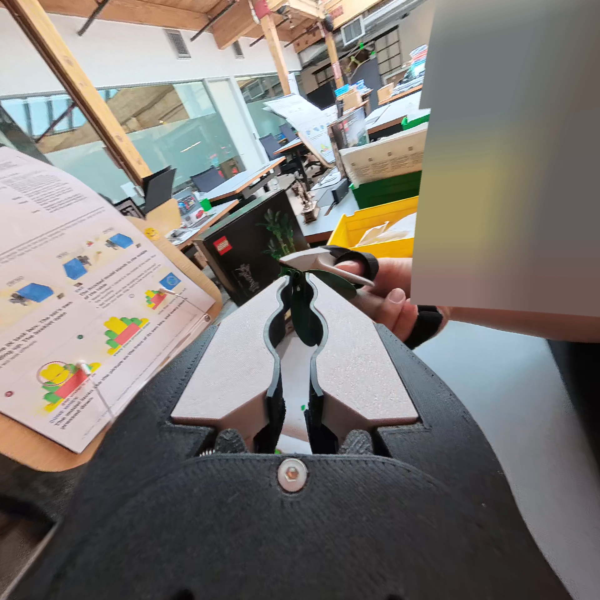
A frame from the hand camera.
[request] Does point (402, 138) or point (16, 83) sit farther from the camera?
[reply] Point (16, 83)
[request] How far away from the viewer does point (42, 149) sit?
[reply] Roughly 10.5 feet
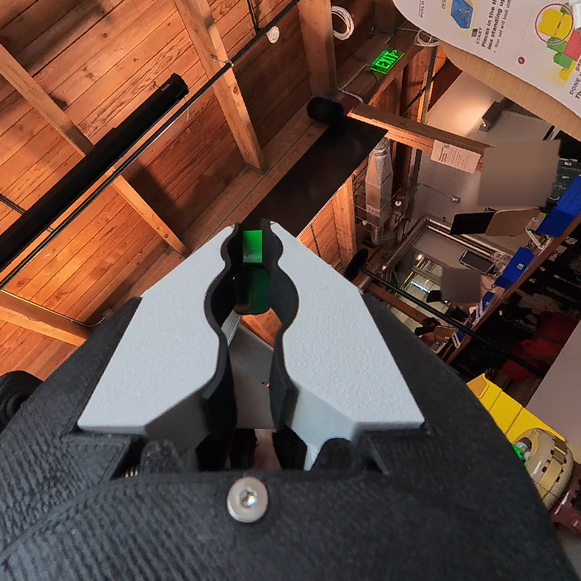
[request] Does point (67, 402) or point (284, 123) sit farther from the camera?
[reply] Point (284, 123)
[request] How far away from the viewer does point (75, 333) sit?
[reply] Roughly 9.8 feet
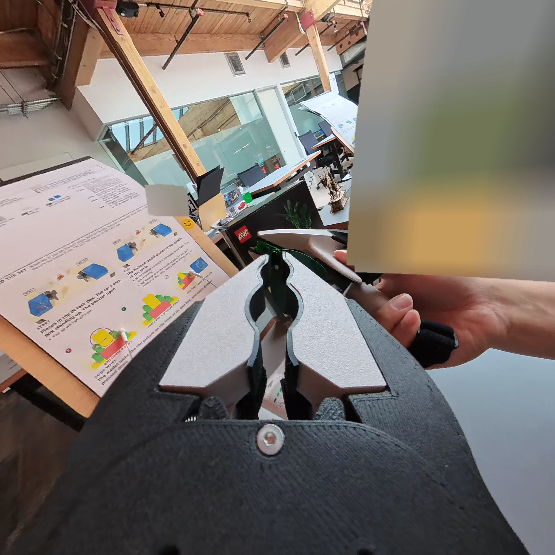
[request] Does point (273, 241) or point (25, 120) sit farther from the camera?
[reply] Point (25, 120)
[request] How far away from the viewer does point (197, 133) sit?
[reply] Roughly 15.1 feet
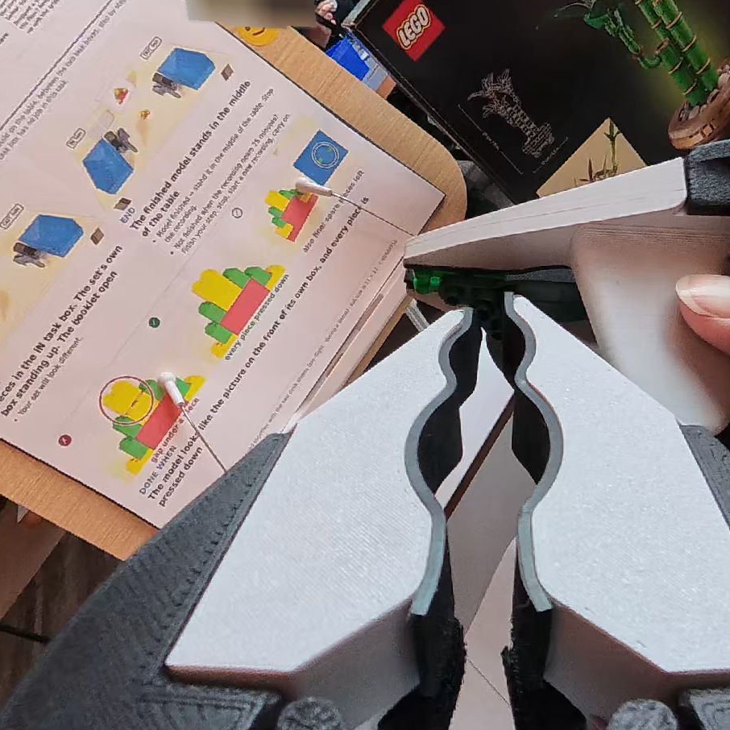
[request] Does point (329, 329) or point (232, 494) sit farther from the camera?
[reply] Point (329, 329)
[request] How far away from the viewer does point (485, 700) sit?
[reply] Roughly 1.2 feet
